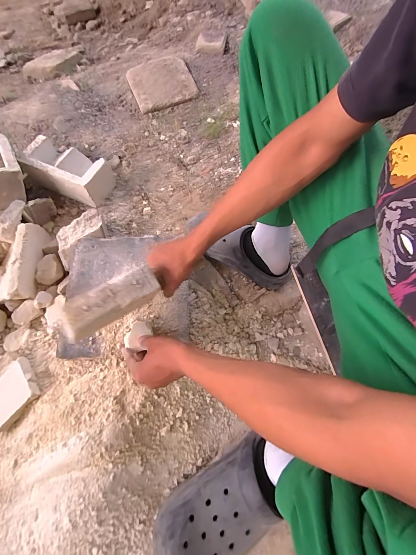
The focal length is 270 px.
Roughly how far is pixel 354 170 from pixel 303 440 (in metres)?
0.316

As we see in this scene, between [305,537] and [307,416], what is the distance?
143 millimetres

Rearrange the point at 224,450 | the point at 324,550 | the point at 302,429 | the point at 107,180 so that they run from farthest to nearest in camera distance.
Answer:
the point at 107,180, the point at 224,450, the point at 324,550, the point at 302,429

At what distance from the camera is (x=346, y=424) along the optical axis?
22.1cm

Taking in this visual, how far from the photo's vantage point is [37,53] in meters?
1.218

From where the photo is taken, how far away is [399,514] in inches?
8.22

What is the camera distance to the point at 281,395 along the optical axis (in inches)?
10.77

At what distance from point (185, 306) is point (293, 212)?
0.285m

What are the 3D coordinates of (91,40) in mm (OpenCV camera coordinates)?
(-589, -1209, 1217)

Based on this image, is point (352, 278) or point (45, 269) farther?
point (45, 269)

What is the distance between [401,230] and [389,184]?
0.053 metres

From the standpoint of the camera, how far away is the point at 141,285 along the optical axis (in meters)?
0.436

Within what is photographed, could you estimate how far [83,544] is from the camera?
44.5cm

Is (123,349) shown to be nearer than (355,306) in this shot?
No

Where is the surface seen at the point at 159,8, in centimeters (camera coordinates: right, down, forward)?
(-23.1, -127.9, 110.2)

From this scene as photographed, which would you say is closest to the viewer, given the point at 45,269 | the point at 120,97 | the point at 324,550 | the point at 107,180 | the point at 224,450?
the point at 324,550

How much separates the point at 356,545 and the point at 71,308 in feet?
1.212

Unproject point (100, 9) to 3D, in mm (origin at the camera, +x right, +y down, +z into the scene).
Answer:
(-583, -1465, 1279)

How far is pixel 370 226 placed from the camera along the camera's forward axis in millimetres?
340

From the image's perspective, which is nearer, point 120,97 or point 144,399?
point 144,399

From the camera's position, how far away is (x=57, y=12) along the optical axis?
1219 millimetres

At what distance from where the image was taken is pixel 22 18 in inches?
49.39

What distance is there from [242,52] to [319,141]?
19.3 centimetres
